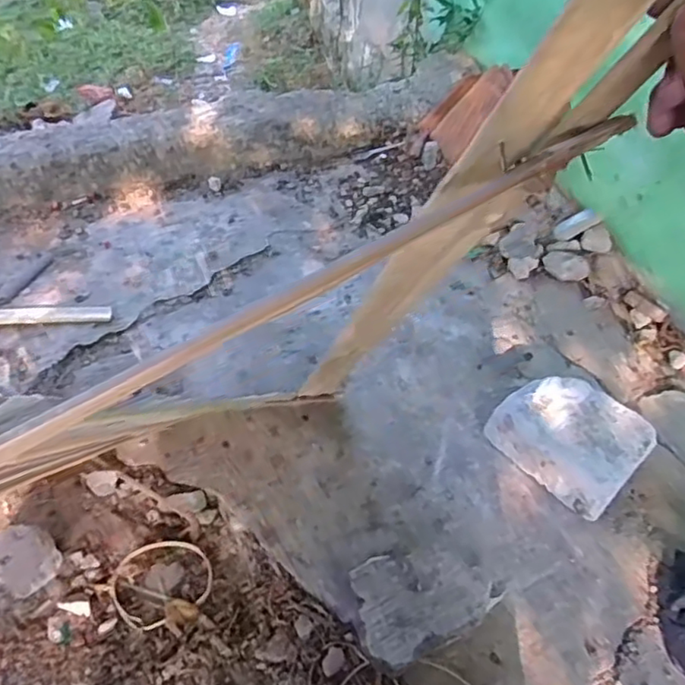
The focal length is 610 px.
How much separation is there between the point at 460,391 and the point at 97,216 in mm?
969

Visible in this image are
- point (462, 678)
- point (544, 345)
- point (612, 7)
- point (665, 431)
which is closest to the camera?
point (612, 7)

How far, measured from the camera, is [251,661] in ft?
2.725

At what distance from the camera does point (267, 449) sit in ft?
3.440

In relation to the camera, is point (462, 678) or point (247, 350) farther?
point (247, 350)

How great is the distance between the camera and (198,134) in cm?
163.9

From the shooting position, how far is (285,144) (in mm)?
1728

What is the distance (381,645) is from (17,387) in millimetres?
792

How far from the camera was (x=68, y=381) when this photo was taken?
1145 mm

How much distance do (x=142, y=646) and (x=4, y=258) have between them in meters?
0.924

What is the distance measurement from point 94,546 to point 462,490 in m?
0.589

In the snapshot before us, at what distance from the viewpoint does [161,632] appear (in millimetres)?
839

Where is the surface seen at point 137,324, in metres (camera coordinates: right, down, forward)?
(-0.421, -0.037, 1.244)

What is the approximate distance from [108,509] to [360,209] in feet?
3.251

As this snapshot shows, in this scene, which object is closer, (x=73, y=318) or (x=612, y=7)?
(x=612, y=7)

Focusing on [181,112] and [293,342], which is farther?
[181,112]

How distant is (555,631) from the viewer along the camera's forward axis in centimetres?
87.8

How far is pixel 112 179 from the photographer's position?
1.550 m

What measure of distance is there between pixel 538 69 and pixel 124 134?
1527 mm

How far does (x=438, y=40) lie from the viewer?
2072 millimetres

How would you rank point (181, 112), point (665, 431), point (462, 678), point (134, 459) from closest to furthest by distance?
point (462, 678) → point (134, 459) → point (665, 431) → point (181, 112)

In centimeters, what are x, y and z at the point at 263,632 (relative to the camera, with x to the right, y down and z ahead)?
(-11.2, 41.2, 86.1)

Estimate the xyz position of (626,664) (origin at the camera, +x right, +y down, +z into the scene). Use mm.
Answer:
(403, 458, 862)
